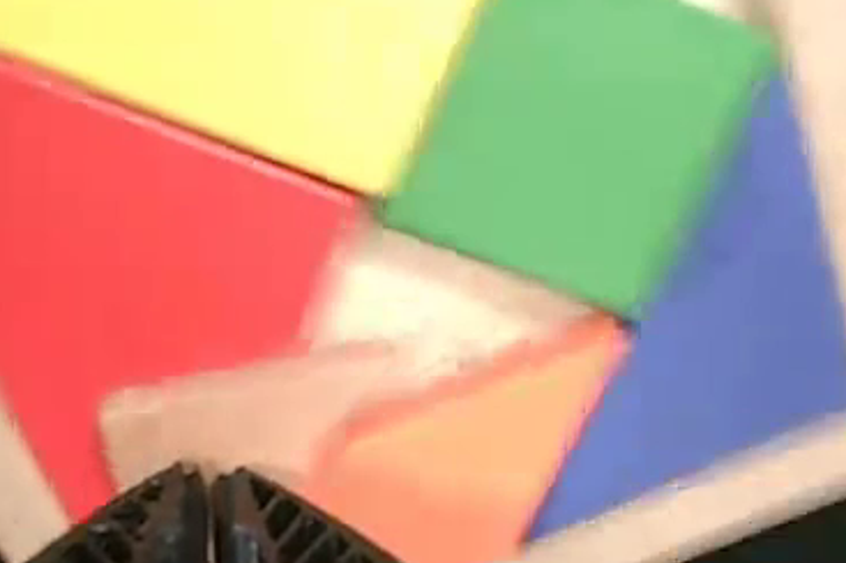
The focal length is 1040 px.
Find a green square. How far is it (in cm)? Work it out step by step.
Position in the image: (593, 104)
Edges: (452, 71), (706, 191)
Span in pixels = √((706 - 452)² + (191 - 71)²) = 281 px
Actual span ≈ 3.4 cm
Distance from the camera = focal length × actual span / span in pixels = 1040 × 3.4 / 281 = 12.6 cm
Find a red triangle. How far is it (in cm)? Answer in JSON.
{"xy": [111, 250], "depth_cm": 12.4}
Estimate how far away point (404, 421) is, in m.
0.132
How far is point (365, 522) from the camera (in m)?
0.135
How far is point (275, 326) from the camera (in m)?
0.127
